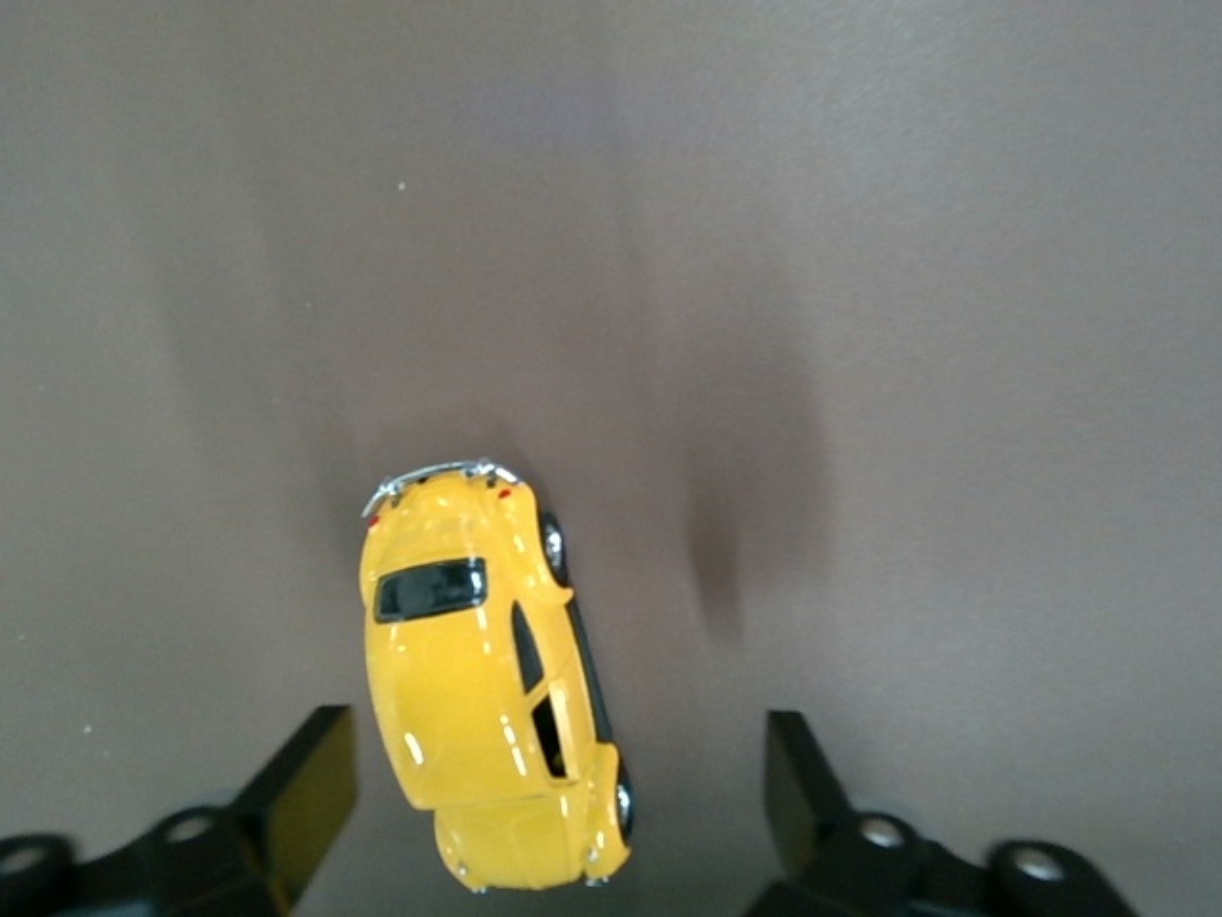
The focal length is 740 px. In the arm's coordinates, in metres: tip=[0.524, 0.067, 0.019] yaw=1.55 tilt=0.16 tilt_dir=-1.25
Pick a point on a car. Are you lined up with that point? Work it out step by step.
Car: at (489, 673)
Going straight down, the gripper lands at: (567, 730)
Error right in the image ≈ -0.012 m
Error up in the image ≈ 0.019 m
Image right, in the arm's axes = (cos(yaw), sin(yaw)) = (cos(1.55), sin(1.55)) = (0.021, 1.000)
Image up, in the arm's axes = (-sin(yaw), cos(yaw)) = (-1.000, 0.021)
Move = error right · image right + error up · image up = -0.012 · (0.021, 1.000) + 0.019 · (-1.000, 0.021) = (-0.019, -0.012) m
New position = tip + move = (0.524, 0.067) + (-0.019, -0.012) = (0.505, 0.055) m
Distance to move = √((-0.019)² + (-0.012)²) = 0.022 m
Lined up (within 0.02 m)? 0.022 ≥ 0.02, so no
